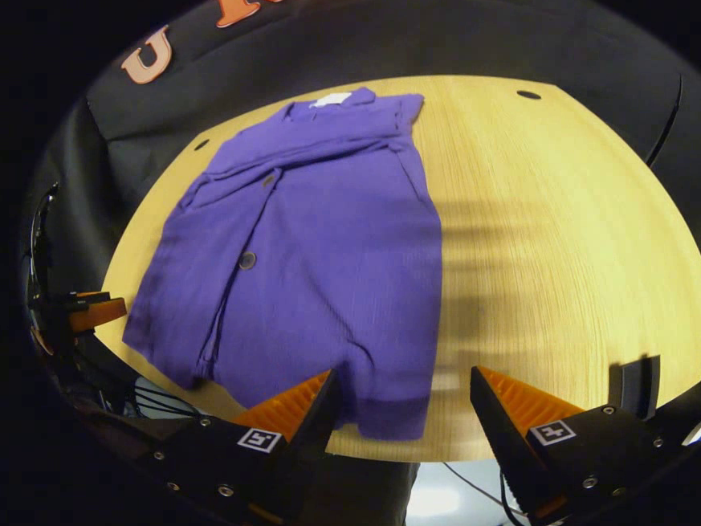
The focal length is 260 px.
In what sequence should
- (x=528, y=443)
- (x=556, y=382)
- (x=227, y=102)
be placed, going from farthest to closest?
(x=227, y=102), (x=556, y=382), (x=528, y=443)

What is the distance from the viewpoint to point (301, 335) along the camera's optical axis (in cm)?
18.3

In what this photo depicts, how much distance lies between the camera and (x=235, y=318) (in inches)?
8.30

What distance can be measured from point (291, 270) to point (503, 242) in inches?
7.13

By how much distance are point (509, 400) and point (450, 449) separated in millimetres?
80

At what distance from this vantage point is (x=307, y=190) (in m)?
0.269

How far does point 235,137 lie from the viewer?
1.483 ft

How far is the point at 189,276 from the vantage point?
0.253 metres

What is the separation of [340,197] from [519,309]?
198 millimetres

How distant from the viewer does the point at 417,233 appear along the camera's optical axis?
204 millimetres

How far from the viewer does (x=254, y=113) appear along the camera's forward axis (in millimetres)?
570

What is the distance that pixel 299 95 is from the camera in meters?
0.547

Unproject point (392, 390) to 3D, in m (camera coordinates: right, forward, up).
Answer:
(0.024, 0.147, -0.095)

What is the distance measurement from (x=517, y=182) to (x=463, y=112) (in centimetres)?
19.9

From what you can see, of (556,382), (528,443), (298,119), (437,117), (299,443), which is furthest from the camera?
(298,119)

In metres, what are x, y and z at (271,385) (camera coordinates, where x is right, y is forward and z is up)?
(-0.064, 0.170, -0.104)

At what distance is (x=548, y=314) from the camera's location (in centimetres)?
14.5

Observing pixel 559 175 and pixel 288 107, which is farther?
pixel 288 107

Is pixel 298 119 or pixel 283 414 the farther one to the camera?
pixel 298 119

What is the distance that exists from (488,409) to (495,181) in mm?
235

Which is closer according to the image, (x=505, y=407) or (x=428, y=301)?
(x=505, y=407)

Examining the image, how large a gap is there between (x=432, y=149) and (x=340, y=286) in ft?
0.710

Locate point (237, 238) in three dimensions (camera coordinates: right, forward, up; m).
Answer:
(-0.121, 0.253, 0.030)
